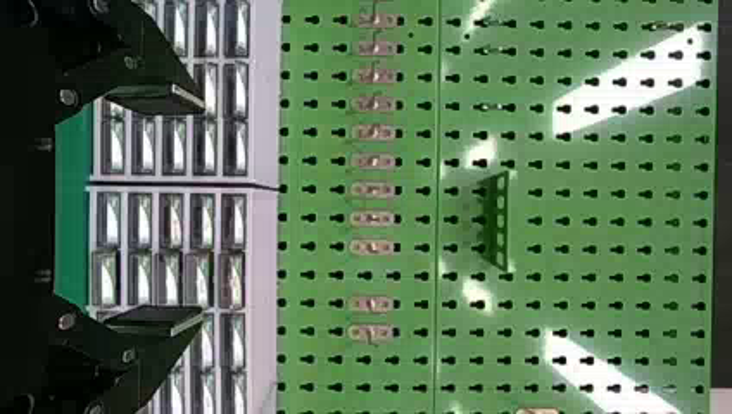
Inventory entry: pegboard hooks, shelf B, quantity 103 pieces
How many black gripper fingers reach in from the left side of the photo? There are two gripper fingers.
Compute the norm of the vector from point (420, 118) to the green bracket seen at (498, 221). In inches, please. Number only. 8.7
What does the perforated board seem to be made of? Painted metal
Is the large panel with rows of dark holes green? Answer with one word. Yes
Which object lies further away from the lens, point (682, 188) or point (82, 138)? point (682, 188)
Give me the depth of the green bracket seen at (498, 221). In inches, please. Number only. 24.2
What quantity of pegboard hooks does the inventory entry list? The entry lists 103 pieces.
